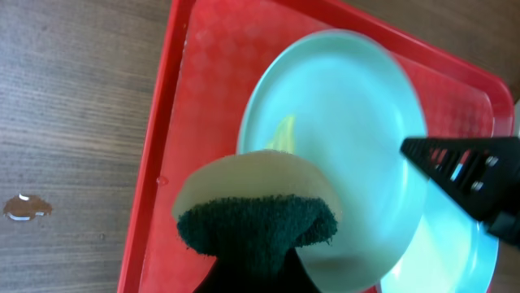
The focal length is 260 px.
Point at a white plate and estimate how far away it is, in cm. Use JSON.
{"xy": [335, 82], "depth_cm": 22.7}
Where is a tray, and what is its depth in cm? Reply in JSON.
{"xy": [228, 35], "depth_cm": 20.4}
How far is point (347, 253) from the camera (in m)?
0.231
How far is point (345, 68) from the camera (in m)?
0.228
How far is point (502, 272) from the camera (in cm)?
34.8
